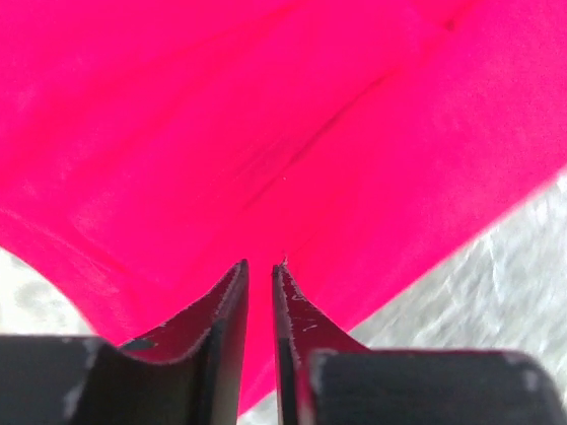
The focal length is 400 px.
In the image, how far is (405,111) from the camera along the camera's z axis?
0.668 feet

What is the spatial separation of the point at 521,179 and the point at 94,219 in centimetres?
23.5

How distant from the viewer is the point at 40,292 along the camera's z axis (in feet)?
0.659

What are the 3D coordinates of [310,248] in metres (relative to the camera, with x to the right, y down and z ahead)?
(0.015, 0.019, 0.215)

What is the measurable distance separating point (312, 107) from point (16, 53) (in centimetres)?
13.2

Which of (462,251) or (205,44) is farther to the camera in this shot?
(462,251)

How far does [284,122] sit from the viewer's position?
0.193m

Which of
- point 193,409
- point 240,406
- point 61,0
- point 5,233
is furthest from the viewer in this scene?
point 240,406

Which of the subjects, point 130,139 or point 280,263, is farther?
point 280,263

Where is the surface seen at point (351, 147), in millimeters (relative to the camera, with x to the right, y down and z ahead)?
(35, -33, 204)

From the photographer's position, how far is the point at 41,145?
18.0cm

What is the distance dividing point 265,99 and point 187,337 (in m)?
0.135

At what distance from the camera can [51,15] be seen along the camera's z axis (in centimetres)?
16.8

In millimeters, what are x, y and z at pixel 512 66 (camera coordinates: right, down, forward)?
(120, -77, 212)

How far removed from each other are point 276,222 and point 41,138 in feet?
0.388

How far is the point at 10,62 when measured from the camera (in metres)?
0.169

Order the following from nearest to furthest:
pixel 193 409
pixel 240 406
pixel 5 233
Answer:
pixel 193 409
pixel 5 233
pixel 240 406

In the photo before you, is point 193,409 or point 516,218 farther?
point 516,218

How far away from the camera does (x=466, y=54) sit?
0.203 metres

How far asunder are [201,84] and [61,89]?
2.44 inches

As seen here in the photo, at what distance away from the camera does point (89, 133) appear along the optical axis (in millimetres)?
182

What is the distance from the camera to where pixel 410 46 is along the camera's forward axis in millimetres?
196

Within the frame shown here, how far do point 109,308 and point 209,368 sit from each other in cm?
15.9
